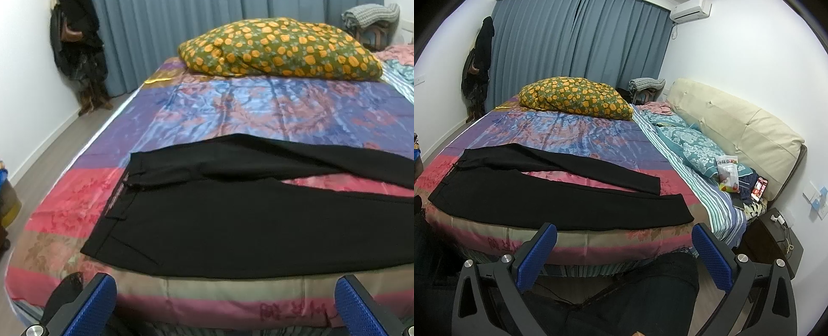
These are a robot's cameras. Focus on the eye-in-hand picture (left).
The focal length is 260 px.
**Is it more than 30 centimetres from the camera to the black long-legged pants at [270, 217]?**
Yes

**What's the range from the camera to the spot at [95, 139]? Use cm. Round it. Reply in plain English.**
The spot at [95, 139] is at a depth of 83 centimetres.

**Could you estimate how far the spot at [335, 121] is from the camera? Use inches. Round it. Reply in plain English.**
From the lens, the spot at [335, 121] is about 29 inches away.

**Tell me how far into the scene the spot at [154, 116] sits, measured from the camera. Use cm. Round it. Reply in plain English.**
The distance from the camera to the spot at [154, 116] is 92 centimetres.

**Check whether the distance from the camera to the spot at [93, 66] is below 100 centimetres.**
No

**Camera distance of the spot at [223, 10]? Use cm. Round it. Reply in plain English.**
The depth of the spot at [223, 10] is 220 centimetres.

